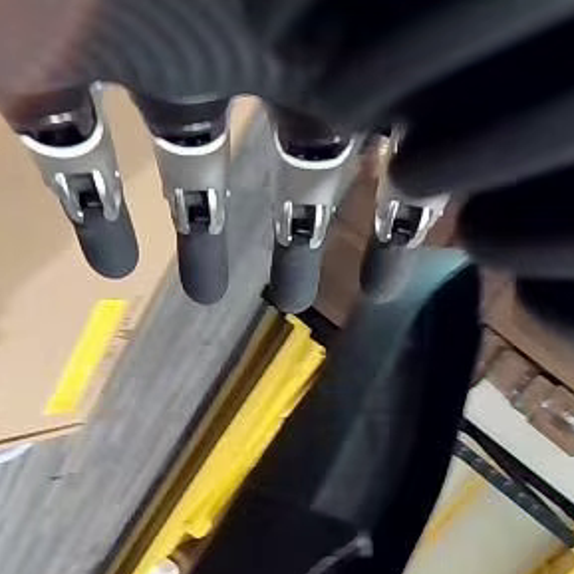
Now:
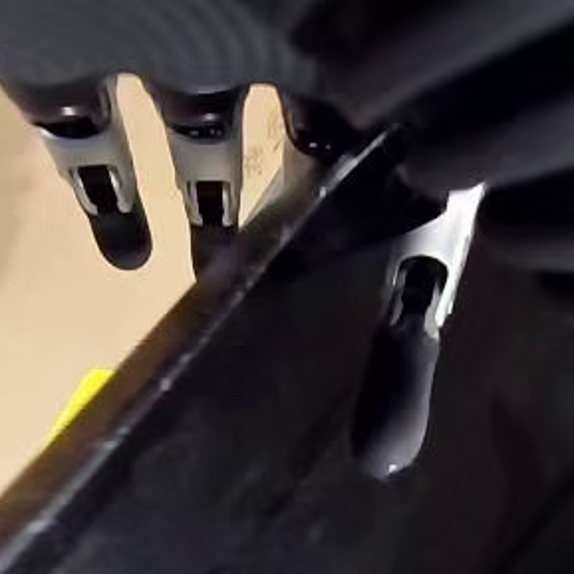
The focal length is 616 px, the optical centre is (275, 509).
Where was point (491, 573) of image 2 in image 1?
moved
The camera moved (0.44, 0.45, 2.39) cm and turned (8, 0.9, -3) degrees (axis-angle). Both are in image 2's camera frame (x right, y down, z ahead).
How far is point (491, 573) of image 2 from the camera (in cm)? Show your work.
Same point in image 1: it moved, so can't triangulate
Depth ≈ 18.6 cm
